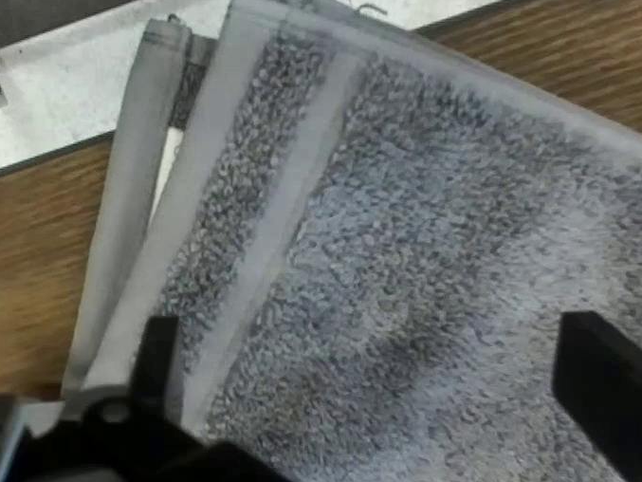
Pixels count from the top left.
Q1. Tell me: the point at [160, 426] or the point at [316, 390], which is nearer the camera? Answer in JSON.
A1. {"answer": "point at [160, 426]"}

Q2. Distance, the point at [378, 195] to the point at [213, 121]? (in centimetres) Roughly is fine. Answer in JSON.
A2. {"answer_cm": 5}

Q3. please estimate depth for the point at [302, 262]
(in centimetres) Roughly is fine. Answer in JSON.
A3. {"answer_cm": 19}

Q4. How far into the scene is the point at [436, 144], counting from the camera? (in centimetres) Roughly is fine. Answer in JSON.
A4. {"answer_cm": 18}

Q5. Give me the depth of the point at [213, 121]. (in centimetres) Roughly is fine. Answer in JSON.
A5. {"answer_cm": 17}

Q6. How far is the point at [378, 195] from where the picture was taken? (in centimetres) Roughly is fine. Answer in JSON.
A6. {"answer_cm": 18}

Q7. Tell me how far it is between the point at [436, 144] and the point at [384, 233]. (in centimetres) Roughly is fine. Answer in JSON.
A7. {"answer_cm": 3}

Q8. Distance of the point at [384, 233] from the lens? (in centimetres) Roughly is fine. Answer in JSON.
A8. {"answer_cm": 19}

